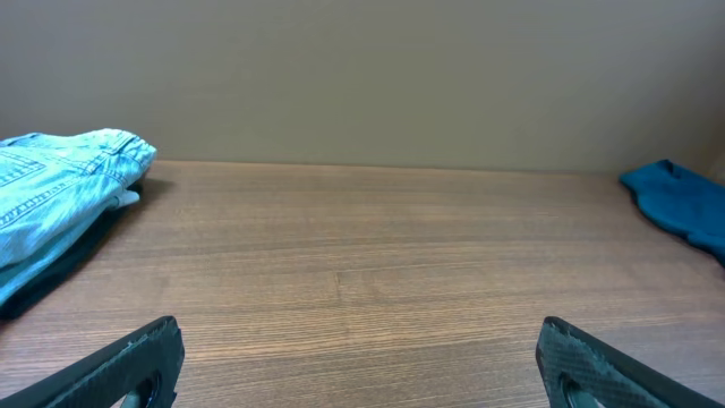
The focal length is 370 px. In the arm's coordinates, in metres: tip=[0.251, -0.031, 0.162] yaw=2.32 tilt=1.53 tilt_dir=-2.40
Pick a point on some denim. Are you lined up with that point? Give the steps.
Denim: at (69, 175)
Where the gripper would land if it went straight down: below the image
Offset right in the image ≈ -0.295 m
Offset up in the image ≈ 0.284 m
Image right, in the arm's axes = (cos(yaw), sin(yaw)) = (cos(2.32), sin(2.32)) = (-0.681, 0.732)
Image up, in the arm's axes = (-sin(yaw), cos(yaw)) = (-0.732, -0.681)
Move = offset right × image right + offset up × image up = -0.295 × (-0.681, 0.732) + 0.284 × (-0.732, -0.681) = (-0.007, -0.409) m
Target = tip + move = (0.251, -0.031) + (-0.007, -0.409) = (0.244, -0.440) m
Length of the move = √((-0.007)² + (-0.409)²) = 0.409 m
Lined up (within 0.02 m)? 0.409 ≥ 0.02, so no
